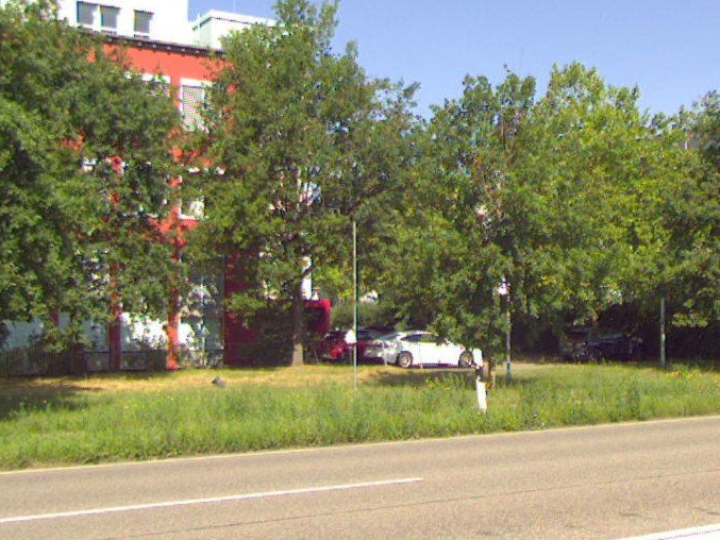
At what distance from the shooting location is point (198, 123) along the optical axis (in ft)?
130

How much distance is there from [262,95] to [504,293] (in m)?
12.1

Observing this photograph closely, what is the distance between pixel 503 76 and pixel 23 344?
804 inches

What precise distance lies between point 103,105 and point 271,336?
1417 cm

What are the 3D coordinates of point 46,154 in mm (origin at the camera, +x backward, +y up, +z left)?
(-18205, 1919, 5428)

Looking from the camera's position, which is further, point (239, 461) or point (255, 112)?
point (255, 112)

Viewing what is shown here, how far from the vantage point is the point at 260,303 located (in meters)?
41.2

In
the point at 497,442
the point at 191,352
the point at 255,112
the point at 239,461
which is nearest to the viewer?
the point at 239,461

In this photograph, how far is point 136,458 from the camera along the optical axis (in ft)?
36.6

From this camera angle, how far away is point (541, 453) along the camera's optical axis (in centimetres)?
1092

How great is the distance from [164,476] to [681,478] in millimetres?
4593

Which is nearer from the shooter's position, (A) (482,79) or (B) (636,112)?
(A) (482,79)

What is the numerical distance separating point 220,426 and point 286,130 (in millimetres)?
22710

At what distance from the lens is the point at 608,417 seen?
50.2 ft

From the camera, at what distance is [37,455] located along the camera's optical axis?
11.3m

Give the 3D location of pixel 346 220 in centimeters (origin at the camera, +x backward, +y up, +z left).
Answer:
(-3774, 169, 51)

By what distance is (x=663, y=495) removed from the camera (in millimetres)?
7870

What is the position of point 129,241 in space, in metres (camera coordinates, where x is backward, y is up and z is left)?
(-30.64, 0.78, 6.73)

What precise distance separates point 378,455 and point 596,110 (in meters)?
37.7

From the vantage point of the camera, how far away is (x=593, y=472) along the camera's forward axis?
925 centimetres

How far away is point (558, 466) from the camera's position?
9669 mm

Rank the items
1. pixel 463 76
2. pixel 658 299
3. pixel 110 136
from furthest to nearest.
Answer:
pixel 658 299 → pixel 110 136 → pixel 463 76

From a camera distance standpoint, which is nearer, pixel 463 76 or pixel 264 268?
pixel 463 76
